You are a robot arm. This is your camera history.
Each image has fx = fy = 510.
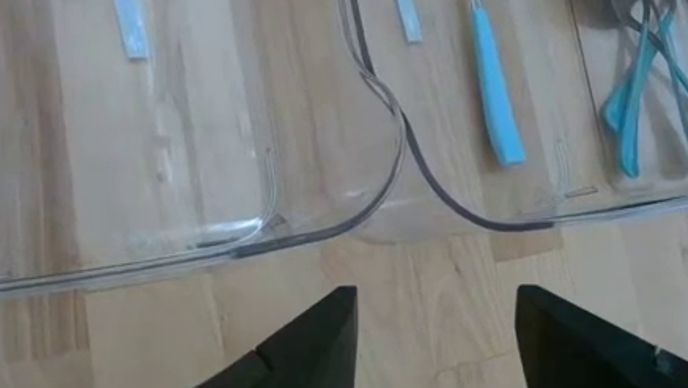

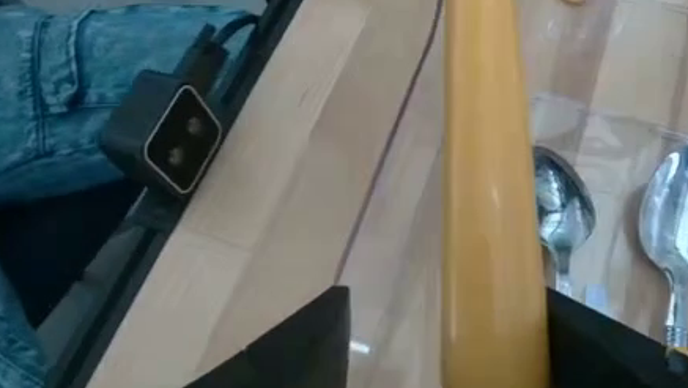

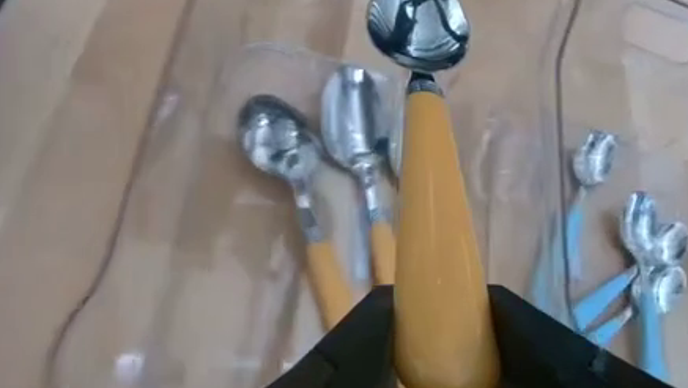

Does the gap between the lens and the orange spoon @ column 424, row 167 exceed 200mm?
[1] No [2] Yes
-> 1
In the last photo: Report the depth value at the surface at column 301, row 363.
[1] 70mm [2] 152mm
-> 1
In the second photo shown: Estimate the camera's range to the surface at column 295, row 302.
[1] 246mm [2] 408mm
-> 1
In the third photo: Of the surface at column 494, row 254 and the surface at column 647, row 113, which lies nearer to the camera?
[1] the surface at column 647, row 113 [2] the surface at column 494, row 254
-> 2
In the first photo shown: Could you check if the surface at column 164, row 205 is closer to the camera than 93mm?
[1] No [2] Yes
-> 1
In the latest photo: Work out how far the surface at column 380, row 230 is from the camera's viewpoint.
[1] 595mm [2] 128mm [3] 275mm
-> 3
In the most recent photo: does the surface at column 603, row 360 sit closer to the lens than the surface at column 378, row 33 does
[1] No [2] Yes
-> 2
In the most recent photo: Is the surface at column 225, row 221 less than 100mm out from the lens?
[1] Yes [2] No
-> 2
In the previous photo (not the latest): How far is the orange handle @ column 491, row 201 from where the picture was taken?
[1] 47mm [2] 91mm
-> 2
